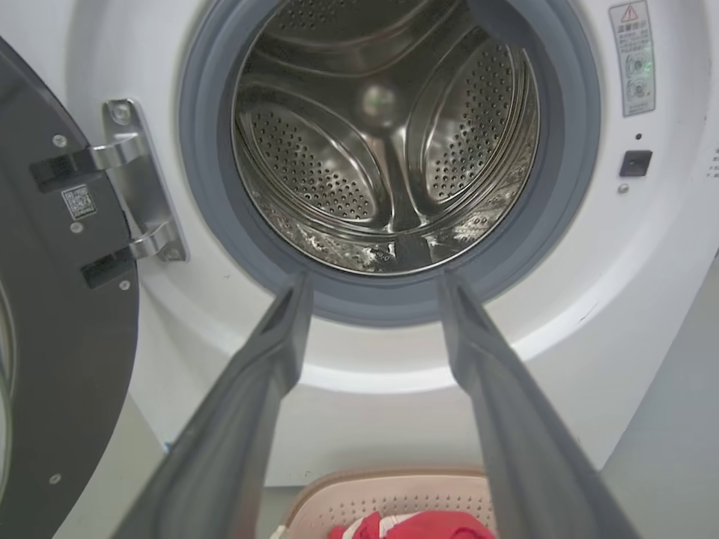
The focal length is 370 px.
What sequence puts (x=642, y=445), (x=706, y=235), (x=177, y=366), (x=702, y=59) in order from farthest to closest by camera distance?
(x=642, y=445)
(x=177, y=366)
(x=706, y=235)
(x=702, y=59)

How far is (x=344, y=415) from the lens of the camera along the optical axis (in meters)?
0.453

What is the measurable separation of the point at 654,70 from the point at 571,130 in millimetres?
72

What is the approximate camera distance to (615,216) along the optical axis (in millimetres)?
321

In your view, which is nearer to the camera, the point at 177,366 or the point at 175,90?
the point at 175,90

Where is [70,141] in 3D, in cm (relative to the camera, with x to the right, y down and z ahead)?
(-19.2, -8.5, 24.9)

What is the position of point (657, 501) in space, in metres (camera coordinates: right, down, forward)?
(0.432, 0.340, 0.498)

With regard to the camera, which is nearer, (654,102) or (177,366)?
(654,102)

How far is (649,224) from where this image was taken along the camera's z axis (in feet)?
1.032

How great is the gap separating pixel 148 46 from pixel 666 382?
0.923 metres

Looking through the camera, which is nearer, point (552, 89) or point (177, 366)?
point (552, 89)

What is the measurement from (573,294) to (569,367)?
0.296 ft

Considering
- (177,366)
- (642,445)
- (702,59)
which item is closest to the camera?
(702,59)

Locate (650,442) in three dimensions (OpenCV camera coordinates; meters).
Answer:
(0.481, 0.289, 0.573)

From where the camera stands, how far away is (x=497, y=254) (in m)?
0.375

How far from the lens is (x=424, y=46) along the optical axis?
58.2 cm

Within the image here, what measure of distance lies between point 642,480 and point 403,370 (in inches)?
17.31

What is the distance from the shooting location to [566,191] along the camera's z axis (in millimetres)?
310

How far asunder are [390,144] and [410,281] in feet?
1.133

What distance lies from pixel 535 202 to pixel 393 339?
206 mm

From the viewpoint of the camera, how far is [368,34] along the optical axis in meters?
0.567

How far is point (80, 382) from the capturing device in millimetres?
290

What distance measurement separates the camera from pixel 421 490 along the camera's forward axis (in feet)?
1.441
